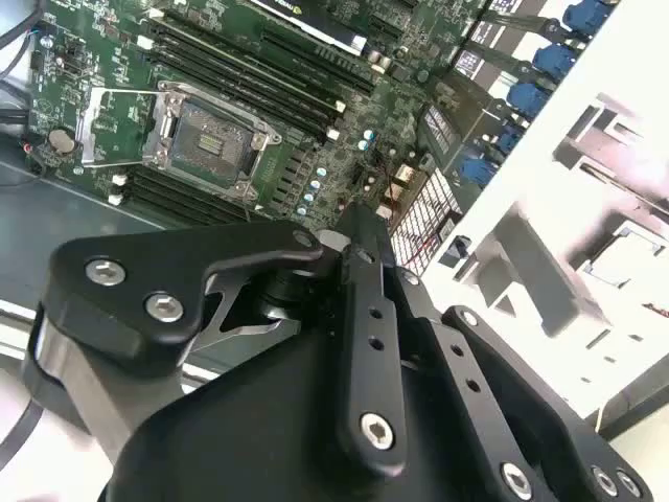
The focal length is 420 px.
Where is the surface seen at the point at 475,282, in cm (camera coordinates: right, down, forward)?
(14.5, 3.6, 42.3)

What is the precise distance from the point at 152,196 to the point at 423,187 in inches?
9.37

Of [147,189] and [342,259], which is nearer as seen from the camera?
[342,259]

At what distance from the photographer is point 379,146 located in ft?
1.119

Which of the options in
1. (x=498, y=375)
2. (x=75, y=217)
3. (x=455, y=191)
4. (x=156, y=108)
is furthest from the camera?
(x=75, y=217)

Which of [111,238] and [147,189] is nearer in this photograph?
[111,238]

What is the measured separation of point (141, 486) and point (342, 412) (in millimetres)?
30

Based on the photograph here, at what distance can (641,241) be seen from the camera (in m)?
0.375

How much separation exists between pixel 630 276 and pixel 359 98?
0.310m

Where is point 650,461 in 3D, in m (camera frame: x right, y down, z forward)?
(1.293, 0.870, 1.667)

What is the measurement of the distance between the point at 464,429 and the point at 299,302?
2.15 inches

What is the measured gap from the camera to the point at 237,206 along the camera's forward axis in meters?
0.374

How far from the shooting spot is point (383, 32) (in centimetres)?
29.5

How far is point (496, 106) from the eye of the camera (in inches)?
8.46

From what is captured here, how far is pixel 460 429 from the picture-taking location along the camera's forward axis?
7.5cm

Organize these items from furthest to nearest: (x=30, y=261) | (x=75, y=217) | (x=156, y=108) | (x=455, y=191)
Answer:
(x=75, y=217) → (x=156, y=108) → (x=30, y=261) → (x=455, y=191)

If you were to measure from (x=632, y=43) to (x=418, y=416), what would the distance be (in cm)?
17.1

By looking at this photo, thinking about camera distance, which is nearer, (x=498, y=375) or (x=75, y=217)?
(x=498, y=375)

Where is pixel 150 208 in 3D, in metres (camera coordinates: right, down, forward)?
(-0.167, -0.036, 0.377)

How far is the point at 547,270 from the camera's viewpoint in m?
0.317

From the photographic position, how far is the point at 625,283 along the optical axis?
0.403 m

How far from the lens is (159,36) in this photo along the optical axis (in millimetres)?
297
